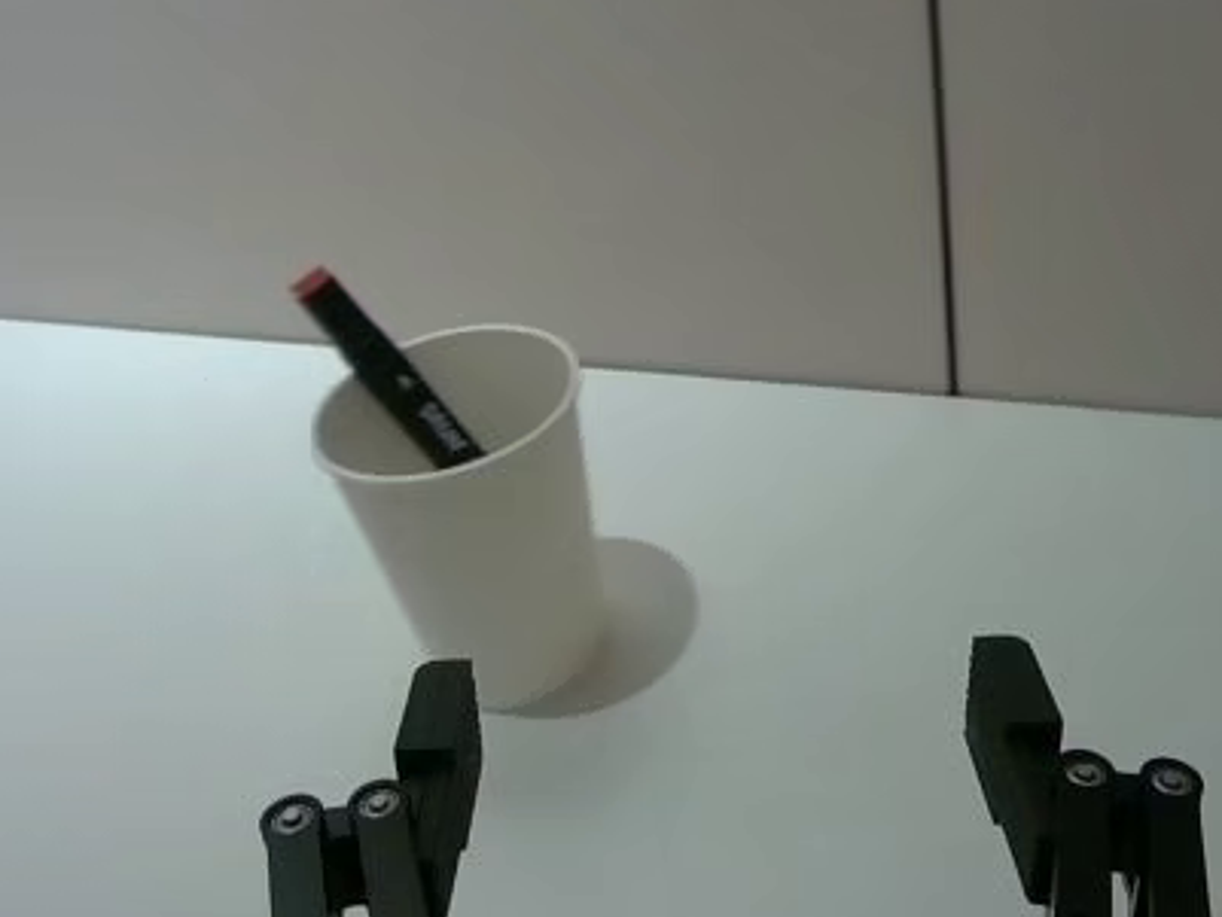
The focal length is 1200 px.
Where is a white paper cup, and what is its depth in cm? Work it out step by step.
Pixel: (479, 531)
Edges: (384, 571), (583, 459)
Apparent span = sqrt((583 - 384)^2 + (571 - 459)^2) = 228 px
True span: about 7.3 cm
Depth = focal length * true span / apparent span = 1200 * 7.3 / 228 = 38.4 cm
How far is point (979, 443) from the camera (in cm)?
50.7
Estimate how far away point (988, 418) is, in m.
0.520
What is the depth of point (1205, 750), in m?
0.367
